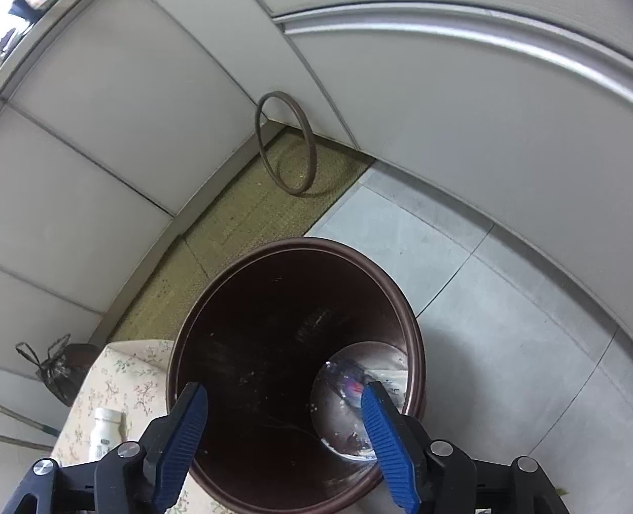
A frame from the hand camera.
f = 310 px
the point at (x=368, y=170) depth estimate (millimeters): 705
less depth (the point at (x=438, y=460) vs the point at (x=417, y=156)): point at (x=438, y=460)
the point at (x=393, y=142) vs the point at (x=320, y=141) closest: point at (x=393, y=142)
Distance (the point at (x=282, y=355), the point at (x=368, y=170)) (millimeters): 473
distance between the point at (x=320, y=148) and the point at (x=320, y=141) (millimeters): 35
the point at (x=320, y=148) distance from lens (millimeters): 821
